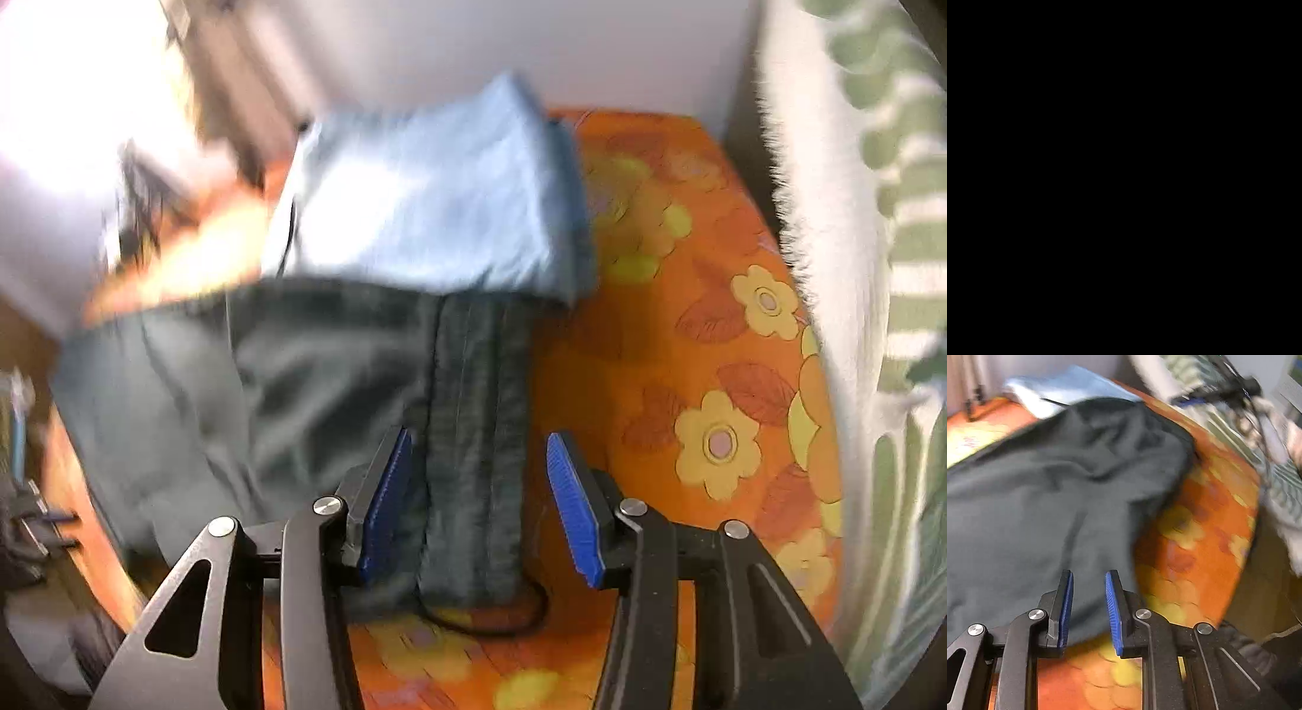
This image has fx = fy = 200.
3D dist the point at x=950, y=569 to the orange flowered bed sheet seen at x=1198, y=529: 12 inches
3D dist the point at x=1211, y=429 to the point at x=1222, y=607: 22 inches
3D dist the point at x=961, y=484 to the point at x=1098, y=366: 24 inches
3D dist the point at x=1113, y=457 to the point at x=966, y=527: 8 inches
